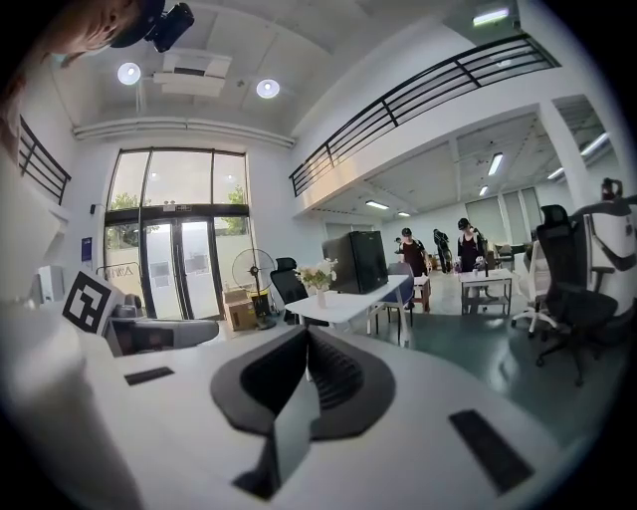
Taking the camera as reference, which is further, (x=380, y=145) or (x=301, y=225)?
(x=301, y=225)

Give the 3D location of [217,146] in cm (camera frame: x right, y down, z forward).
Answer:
(-253.4, -290.3, 318.7)

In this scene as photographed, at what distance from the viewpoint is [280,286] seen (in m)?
1.67

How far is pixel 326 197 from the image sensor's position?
319.6 cm

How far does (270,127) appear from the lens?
12.511ft

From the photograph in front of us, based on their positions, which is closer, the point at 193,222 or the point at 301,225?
the point at 193,222

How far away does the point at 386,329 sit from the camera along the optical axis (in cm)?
174.4

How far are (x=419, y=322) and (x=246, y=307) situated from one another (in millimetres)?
2899

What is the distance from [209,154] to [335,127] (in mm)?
3321

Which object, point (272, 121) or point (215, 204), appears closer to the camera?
point (215, 204)

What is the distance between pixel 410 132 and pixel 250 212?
3654 millimetres

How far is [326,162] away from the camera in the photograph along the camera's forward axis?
314.6 centimetres

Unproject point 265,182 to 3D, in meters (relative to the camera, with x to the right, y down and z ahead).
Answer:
(-1.246, -1.945, 3.824)

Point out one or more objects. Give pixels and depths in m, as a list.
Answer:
- fridge (355, 262): 1.074 m

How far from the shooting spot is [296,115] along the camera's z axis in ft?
11.28

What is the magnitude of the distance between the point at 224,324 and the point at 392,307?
10.119 ft

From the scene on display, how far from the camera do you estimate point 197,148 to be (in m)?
2.94

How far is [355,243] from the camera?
1071 millimetres
